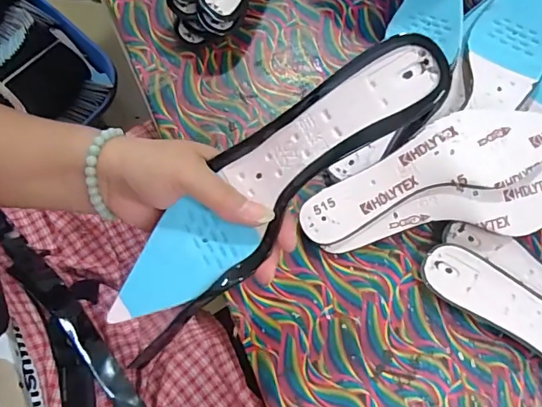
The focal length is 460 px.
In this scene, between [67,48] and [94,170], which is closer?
[94,170]

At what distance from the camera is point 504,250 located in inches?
16.66

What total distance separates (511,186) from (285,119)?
0.233 metres

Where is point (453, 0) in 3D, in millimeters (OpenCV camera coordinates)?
(180, -200, 462)

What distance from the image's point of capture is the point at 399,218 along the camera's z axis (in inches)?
16.94

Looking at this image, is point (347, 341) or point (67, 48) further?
point (67, 48)

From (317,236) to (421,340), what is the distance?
0.132m

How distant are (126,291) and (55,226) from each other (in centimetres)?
23.7

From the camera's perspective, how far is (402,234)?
451 millimetres

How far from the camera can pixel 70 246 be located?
501 mm

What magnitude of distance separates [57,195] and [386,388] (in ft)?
1.040

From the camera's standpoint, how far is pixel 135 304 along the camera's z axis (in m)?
0.303

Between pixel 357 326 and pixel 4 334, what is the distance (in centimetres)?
28.4

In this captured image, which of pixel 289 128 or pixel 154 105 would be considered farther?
pixel 154 105

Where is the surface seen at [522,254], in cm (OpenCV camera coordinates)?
(22.4, 4.5, 41.8)

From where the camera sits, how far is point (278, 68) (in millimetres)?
500

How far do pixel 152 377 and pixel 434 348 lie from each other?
0.915 feet

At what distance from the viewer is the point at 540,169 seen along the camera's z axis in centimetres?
42.3

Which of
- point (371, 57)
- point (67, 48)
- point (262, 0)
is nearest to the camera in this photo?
point (371, 57)

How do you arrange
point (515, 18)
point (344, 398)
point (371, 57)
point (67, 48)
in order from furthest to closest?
point (67, 48)
point (515, 18)
point (344, 398)
point (371, 57)

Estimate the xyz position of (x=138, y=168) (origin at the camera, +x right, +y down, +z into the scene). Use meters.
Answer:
(-0.088, -0.023, 0.303)

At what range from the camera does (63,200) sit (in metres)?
0.338

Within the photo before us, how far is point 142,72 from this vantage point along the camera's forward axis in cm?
49.4
